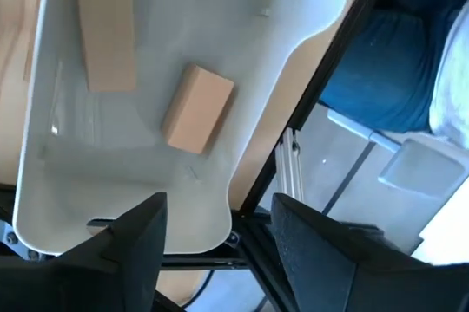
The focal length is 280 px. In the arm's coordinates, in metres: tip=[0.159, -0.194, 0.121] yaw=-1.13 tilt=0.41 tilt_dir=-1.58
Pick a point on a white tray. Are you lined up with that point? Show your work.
White tray: pixel (98, 159)
Where the gripper would land: (148, 101)
Gap right in the picture: about -0.045 m
Gap up in the picture: about -0.044 m
Picture right, in the arm's axes = (cos(yaw), sin(yaw)) = (cos(-1.13), sin(-1.13)) = (0.427, -0.904)
Picture up, in the arm's axes = (-sin(yaw), cos(yaw)) = (0.904, 0.427)
Move = gap right * picture right + gap up * picture up = -0.045 * (0.427, -0.904) + (-0.044) * (0.904, 0.427) = (-0.059, 0.022) m
Target = tip + move = (0.159, -0.194) + (-0.059, 0.022) = (0.100, -0.172) m
Distance to move = sqrt((-0.059)^2 + 0.022^2) = 0.063 m
Lined up (within 0.02 m)? 0.063 >= 0.02, so no
